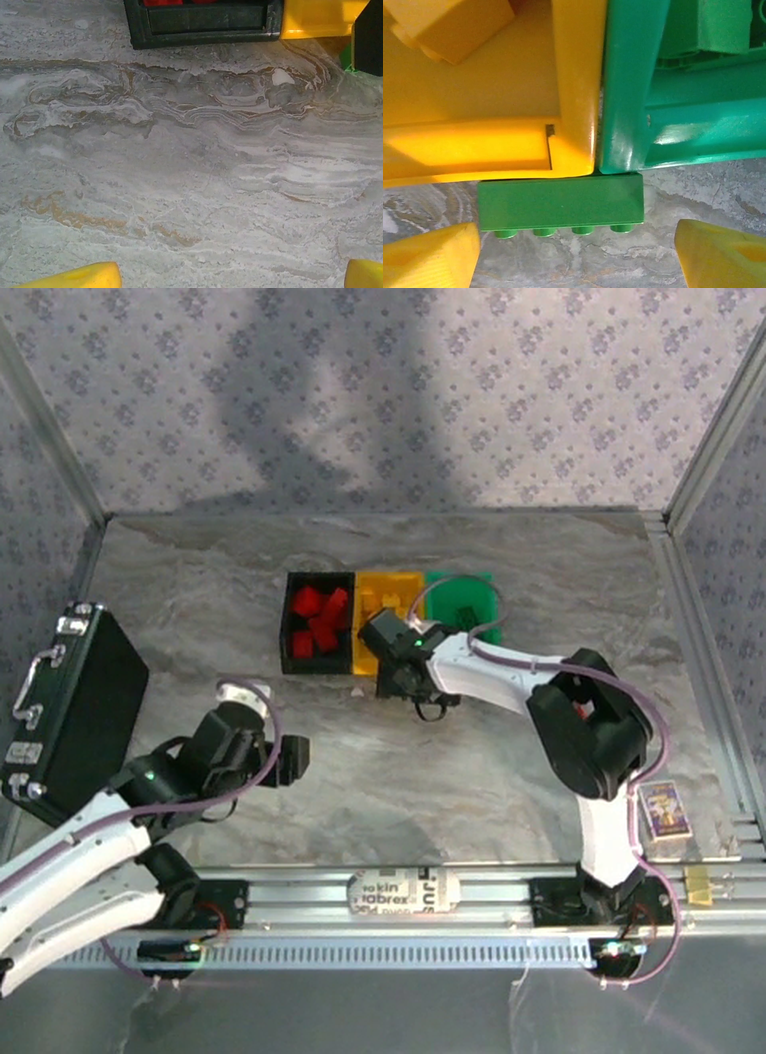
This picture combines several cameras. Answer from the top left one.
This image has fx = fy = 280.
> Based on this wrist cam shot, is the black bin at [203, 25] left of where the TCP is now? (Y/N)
Y.
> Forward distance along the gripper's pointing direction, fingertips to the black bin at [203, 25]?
6.8 inches from the fingertips.
